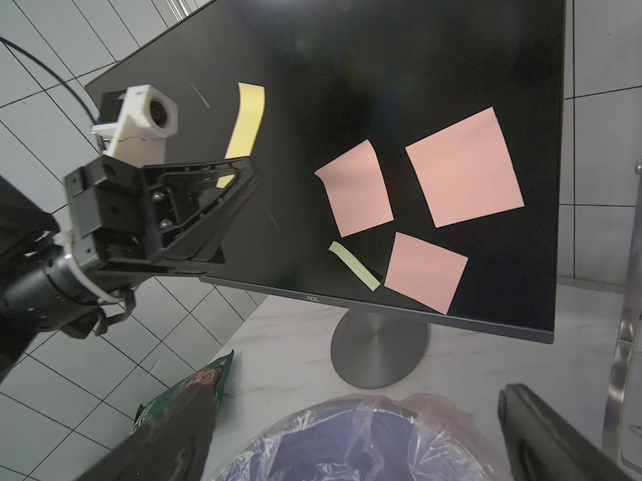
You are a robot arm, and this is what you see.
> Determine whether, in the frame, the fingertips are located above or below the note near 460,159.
Below
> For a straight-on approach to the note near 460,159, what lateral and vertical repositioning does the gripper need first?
3.3 inches right, then 0.9 inches up
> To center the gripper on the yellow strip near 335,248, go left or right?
Left
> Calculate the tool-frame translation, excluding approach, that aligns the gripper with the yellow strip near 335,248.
1.3 inches left, then 4.0 inches down
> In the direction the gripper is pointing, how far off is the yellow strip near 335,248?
10.6 inches
